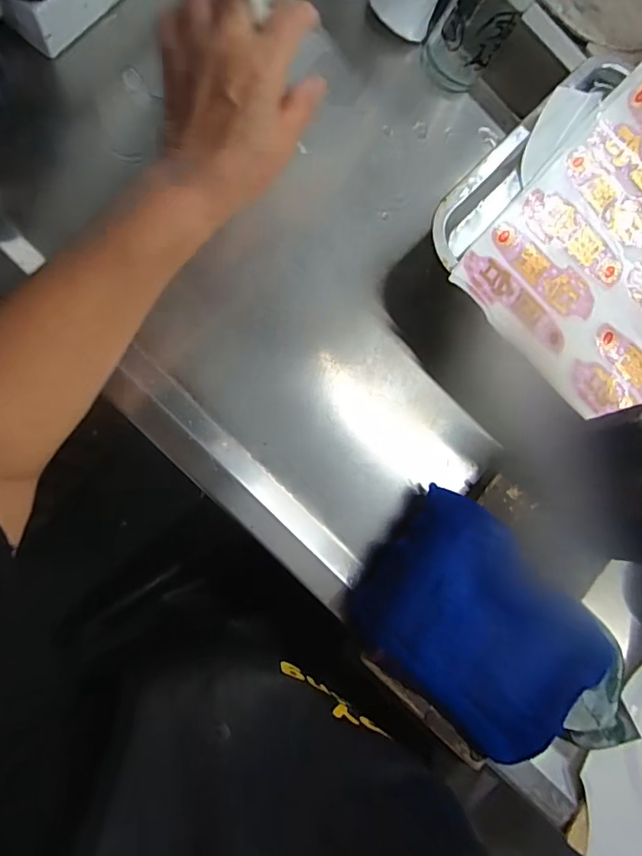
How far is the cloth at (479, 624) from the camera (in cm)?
37.1
